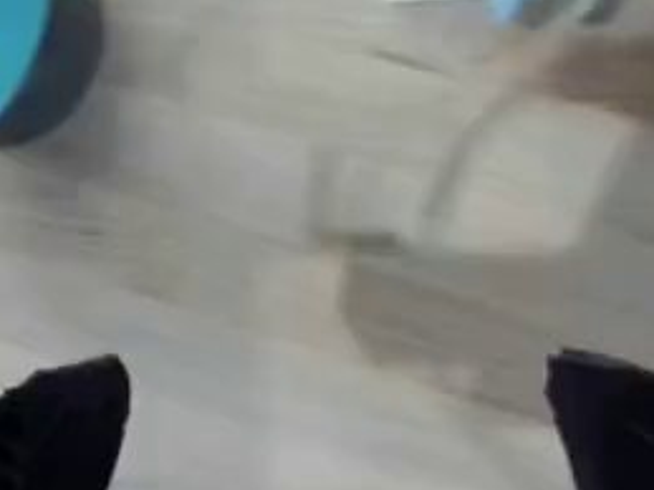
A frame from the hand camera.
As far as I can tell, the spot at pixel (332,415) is 16.6 in from the camera.
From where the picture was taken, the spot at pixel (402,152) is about 15.9 in away.
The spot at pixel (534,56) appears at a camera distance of 15.3 in.
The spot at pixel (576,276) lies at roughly 15.4 in from the camera.
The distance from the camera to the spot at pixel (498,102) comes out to 15.4 in.
